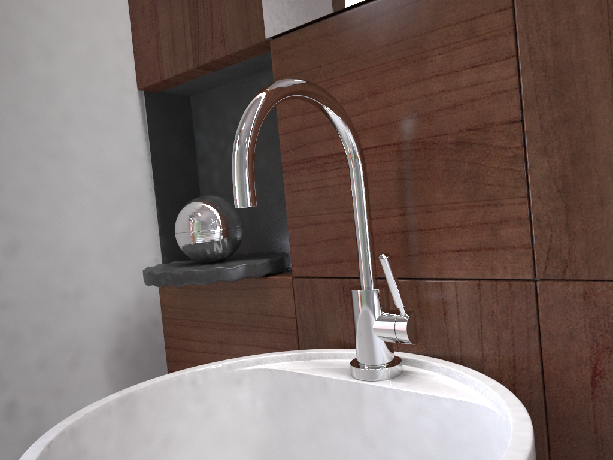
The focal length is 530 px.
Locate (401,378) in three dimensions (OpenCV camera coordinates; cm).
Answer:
(10, 16, 56)

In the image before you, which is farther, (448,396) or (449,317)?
(449,317)

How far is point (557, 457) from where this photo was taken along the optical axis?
0.51 m

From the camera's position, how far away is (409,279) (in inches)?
23.8

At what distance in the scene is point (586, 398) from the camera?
1.62ft

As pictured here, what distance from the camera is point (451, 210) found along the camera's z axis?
22.1 inches

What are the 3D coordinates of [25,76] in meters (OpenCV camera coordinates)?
(-0.41, -0.22, 0.77)

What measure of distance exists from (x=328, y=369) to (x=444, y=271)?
174mm

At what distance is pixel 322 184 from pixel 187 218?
22 centimetres

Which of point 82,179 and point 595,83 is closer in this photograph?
point 595,83

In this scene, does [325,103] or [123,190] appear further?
[123,190]

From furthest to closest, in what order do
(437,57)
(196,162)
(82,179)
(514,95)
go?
(196,162) > (82,179) > (437,57) > (514,95)

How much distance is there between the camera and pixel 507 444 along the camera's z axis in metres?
0.43

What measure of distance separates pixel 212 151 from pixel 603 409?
728mm

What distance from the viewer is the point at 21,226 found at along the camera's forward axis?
0.75 meters

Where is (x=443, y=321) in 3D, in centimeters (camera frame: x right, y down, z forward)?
(15, 10, 58)

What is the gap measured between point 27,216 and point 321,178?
1.41 ft

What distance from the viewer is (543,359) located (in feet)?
1.69

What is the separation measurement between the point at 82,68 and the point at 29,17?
0.32 ft

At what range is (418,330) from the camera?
55cm

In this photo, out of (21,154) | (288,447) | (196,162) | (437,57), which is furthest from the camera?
(196,162)

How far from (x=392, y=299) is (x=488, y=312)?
0.37ft

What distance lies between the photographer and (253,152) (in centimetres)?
44
